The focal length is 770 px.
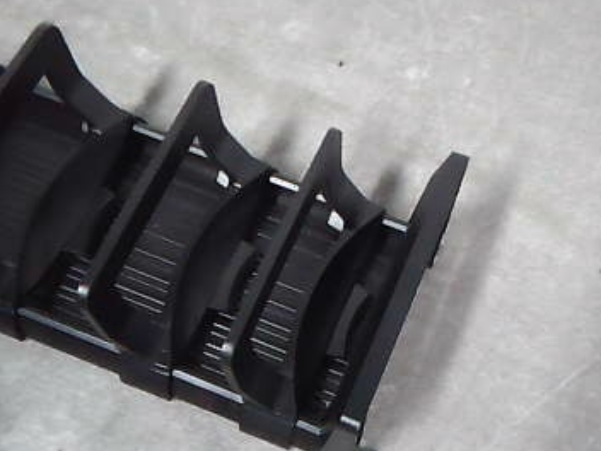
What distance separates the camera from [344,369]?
0.327 m

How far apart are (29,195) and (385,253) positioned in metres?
0.163

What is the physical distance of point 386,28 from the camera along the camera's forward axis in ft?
1.411

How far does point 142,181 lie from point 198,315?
0.227ft

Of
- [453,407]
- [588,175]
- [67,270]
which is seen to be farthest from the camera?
[588,175]

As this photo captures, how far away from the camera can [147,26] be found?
429 millimetres

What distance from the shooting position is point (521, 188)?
1.255 ft

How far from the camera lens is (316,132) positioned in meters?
0.398

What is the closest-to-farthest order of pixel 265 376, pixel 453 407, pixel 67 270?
pixel 265 376
pixel 453 407
pixel 67 270

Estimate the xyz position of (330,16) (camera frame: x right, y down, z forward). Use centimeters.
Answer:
(1.7, -11.4, 43.3)

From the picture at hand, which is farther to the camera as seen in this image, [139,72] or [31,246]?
[139,72]

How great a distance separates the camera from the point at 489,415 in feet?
1.081

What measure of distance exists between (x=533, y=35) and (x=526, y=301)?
0.159 m

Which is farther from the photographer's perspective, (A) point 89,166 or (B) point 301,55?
(B) point 301,55

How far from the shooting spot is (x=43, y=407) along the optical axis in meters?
0.333

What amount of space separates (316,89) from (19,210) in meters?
0.159

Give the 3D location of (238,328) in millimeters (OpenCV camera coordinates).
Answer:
(-22, 36, 268)

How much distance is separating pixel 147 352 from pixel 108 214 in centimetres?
8.0

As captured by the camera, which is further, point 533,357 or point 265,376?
point 533,357

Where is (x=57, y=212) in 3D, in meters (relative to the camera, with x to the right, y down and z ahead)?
(-0.108, -0.005, 0.350)

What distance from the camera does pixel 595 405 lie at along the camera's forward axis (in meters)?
0.331

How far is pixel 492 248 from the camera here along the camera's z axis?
14.46 inches

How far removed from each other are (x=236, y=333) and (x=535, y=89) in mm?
233
